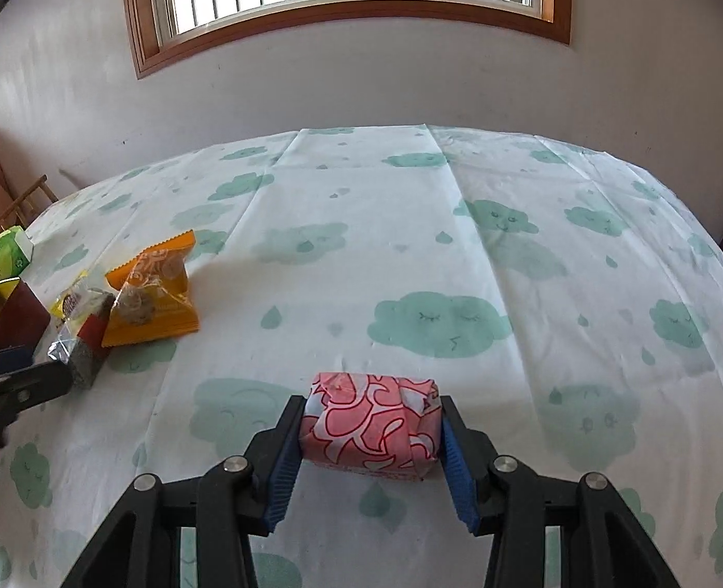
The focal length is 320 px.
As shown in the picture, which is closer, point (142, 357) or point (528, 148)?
point (142, 357)

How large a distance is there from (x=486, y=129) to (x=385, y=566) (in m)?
1.150

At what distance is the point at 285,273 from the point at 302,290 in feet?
0.066

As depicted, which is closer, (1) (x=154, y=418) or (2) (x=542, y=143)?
(1) (x=154, y=418)

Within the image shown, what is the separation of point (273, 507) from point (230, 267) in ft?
0.543

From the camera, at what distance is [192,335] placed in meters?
0.161

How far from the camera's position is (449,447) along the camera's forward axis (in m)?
0.090

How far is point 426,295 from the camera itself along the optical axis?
0.556 feet

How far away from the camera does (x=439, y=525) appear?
90mm

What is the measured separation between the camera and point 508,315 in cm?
15.6

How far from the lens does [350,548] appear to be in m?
0.087

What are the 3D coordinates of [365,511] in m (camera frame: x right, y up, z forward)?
(0.001, -0.079, 0.097)

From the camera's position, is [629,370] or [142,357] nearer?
[629,370]

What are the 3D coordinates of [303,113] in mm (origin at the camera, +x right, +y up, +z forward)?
(-196, 612, 945)

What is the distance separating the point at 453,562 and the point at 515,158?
0.373m

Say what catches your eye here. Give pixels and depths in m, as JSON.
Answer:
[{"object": "pink snack", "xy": [370, 421], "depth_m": 0.095}]

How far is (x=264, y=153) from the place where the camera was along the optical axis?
358 millimetres

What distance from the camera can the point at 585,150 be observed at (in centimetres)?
36.5
